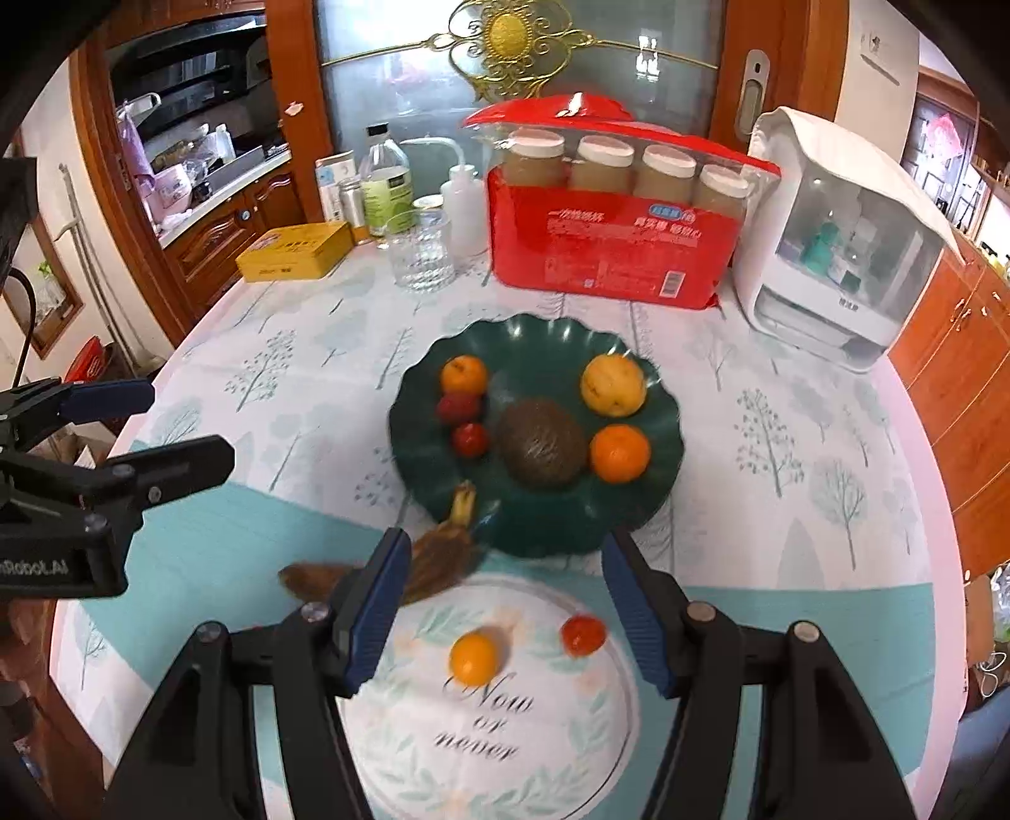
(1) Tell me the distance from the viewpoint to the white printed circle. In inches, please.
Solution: About 8.0 in.
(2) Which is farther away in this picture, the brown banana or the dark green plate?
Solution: The dark green plate sits farther back.
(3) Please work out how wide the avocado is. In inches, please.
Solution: The avocado: about 2.3 in.
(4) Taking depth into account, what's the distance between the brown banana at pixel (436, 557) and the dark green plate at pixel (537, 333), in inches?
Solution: They're about 9.5 in apart.
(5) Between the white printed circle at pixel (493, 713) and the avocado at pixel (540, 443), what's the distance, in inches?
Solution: Straight line: 7.3 in.
